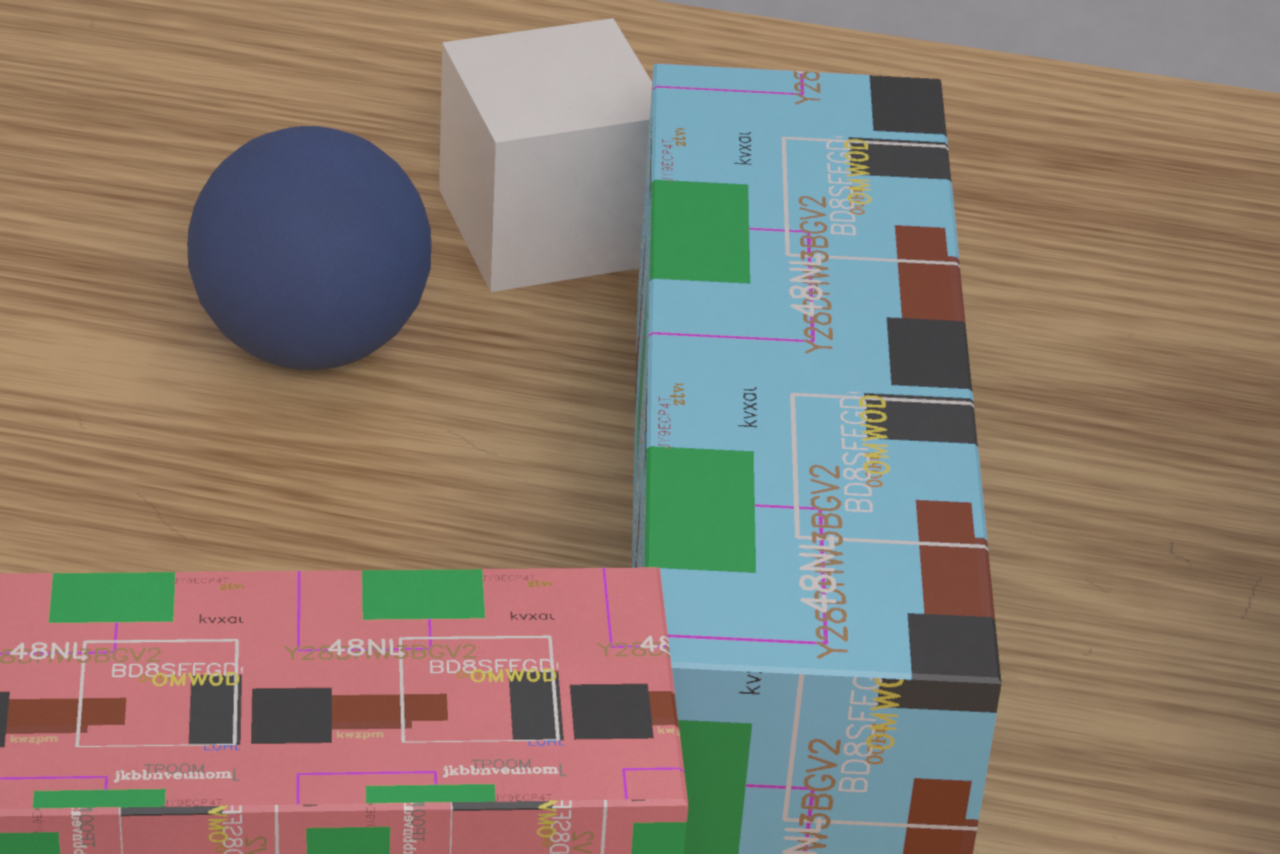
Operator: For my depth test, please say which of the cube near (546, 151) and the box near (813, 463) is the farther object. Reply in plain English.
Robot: Measured from the camera, the farther of the cube near (546, 151) and the box near (813, 463) is the cube.
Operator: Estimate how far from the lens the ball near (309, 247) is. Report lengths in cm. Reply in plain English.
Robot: The depth of the ball near (309, 247) is 76.3 centimetres.
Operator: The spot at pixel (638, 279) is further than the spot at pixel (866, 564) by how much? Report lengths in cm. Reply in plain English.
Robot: The range offset of the spot at pixel (638, 279) beyond the spot at pixel (866, 564) is 18.0 centimetres.
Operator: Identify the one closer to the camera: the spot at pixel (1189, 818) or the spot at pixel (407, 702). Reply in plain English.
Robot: Depth-wise, of the spot at pixel (1189, 818) and the spot at pixel (407, 702), the nearer is the spot at pixel (407, 702).
